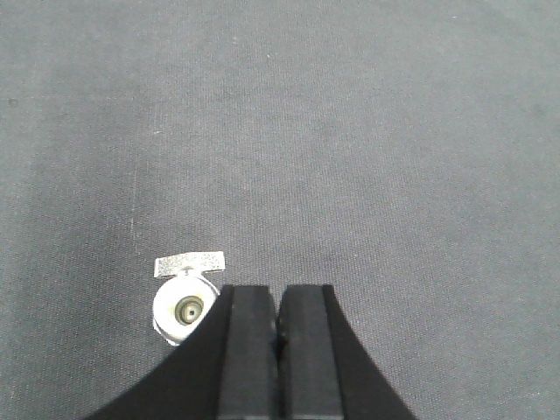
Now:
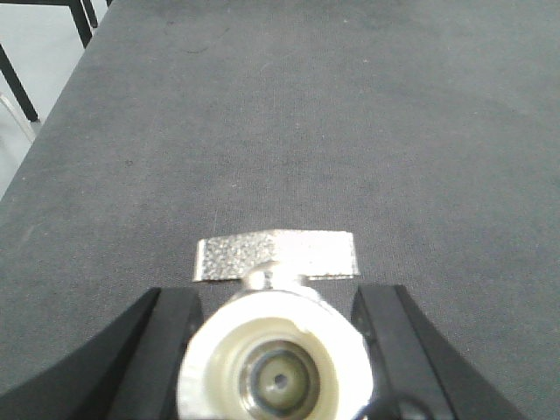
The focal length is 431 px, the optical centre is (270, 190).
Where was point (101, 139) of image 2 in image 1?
out of view
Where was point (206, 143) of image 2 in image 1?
[115, 68]
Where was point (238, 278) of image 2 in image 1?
moved
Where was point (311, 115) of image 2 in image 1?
[252, 22]
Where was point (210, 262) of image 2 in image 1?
moved
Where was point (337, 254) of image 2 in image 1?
moved
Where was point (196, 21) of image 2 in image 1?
out of view
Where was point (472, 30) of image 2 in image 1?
out of view
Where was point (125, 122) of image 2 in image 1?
[3, 38]
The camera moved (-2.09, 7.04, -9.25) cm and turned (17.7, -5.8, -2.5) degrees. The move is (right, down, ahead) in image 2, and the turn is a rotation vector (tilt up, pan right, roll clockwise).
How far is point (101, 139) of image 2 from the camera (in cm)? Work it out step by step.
In image 1: out of view, so can't triangulate
Depth: about 54.1 cm
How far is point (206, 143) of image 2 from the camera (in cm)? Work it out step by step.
In image 1: (115, 68)
Lens distortion: small
Without the rotation = (115, 68) rotated by (-17.7, 5.8, 2.5) degrees = (170, 201)
Parallax in y = 201 - 143 = 58 px
Pixels from centre = 201 - 190 = 11 px
Depth = (focal length * move down - pixels from centre * move ahead) / parallax = (431 * 7.04 - 11 * (-9.25)) / 58 = (3034.24 - (-101.75)) / 58 = 3135.99 / 58 = 54.1 cm
